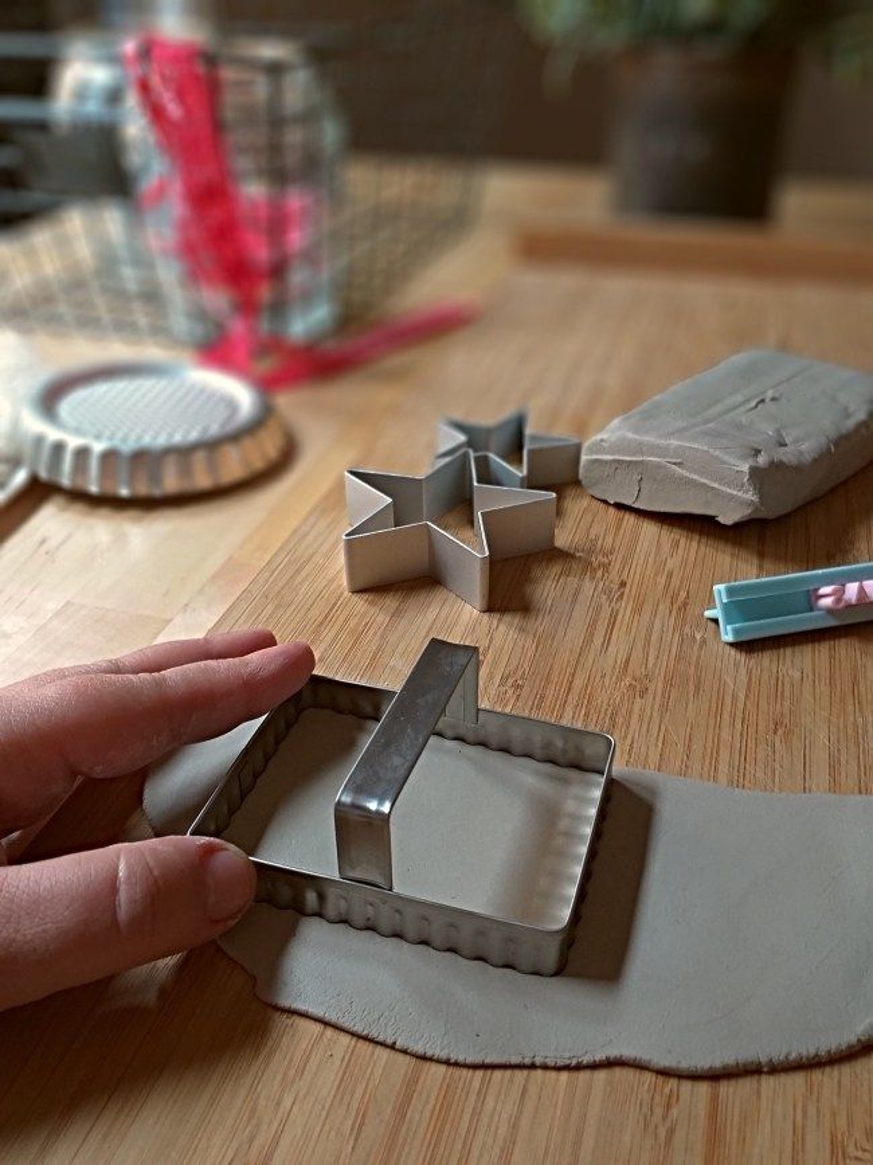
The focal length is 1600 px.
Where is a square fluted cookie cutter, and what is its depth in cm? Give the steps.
Pixel: (382, 789)
Endpoints: (228, 773), (591, 841)
Apparent size = √((591 − 228)² + (841 − 773)²) = 369 px
True size ≈ 6.9 cm
Distance from the camera = focal length × true size ÷ apparent size = 1600 × 6.9 ÷ 369 = 29.9 cm
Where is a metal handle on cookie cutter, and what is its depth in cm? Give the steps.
Pixel: (400, 755)
Endpoints: (341, 876), (457, 645)
Apparent size = √((457 − 341)² + (876 − 645)²) = 258 px
True size ≈ 4.8 cm
Distance from the camera = focal length × true size ÷ apparent size = 1600 × 4.8 ÷ 258 = 29.8 cm
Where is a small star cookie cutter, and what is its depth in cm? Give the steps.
Pixel: (431, 547)
Endpoints: (343, 536), (555, 515)
Apparent size = √((555 − 343)² + (536 − 515)²) = 213 px
True size ≈ 4.9 cm
Distance from the camera = focal length × true size ÷ apparent size = 1600 × 4.9 ÷ 213 = 36.8 cm
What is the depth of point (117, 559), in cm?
39.2
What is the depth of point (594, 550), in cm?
37.9
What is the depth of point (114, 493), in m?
0.414
